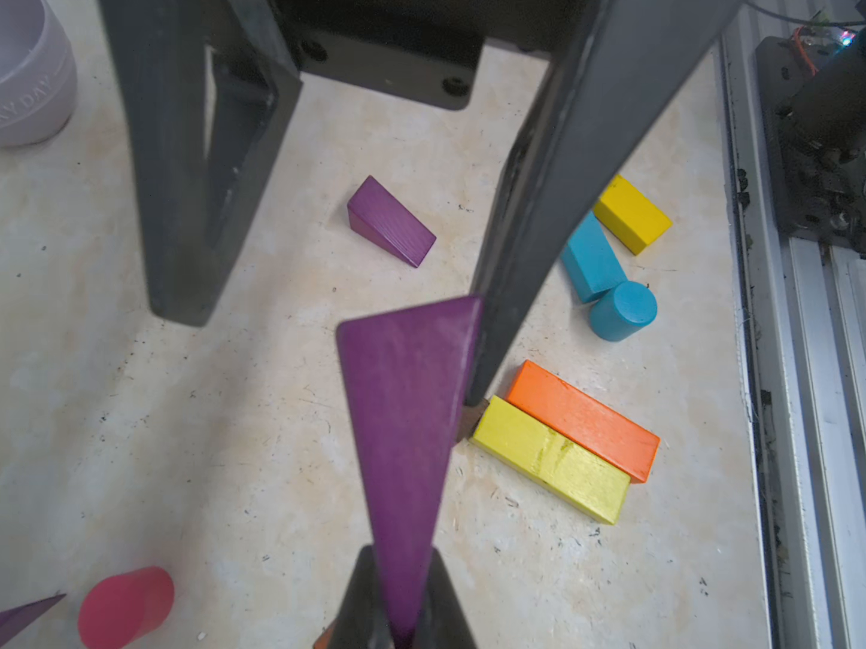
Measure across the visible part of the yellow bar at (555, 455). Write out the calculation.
Real size ≈ 2.8 cm
Opposite edges: (540, 482), (566, 438)
Apparent size = √((566 - 540)² + (482 - 438)²) = 51 px
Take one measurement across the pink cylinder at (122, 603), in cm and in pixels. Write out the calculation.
Real size ≈ 2.9 cm
Opposite edges: (108, 578), (141, 636)
Apparent size = √((141 - 108)² + (636 - 578)²) = 67 px
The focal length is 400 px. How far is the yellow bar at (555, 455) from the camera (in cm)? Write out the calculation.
Depth = focal length × real size / apparent size = 400 × 2.8 / 51 = 22.0 cm
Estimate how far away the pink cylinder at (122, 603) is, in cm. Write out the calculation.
Depth = focal length × real size / apparent size = 400 × 2.9 / 67 = 17.3 cm
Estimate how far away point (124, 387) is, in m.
0.249
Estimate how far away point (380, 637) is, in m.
0.065
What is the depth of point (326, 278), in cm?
27.8
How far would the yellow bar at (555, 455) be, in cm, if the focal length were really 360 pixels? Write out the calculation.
Depth = focal length × real size / apparent size = 360 × 2.8 / 51 = 19.8 cm
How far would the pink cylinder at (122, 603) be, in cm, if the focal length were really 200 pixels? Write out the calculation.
Depth = focal length × real size / apparent size = 200 × 2.9 / 67 = 8.7 cm
